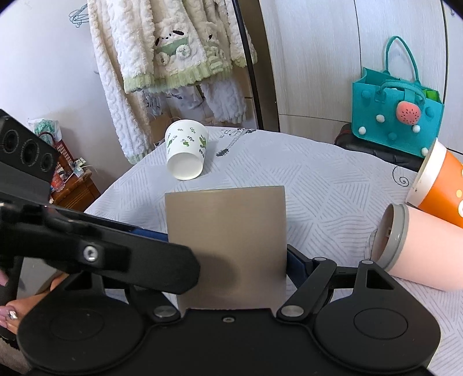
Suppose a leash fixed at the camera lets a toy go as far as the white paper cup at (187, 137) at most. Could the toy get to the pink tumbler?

Yes

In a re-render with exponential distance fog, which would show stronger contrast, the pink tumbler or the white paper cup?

The pink tumbler

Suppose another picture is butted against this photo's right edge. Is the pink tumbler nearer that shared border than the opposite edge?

Yes

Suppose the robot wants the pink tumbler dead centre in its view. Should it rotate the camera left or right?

Right

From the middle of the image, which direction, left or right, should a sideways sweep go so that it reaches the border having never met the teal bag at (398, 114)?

Left

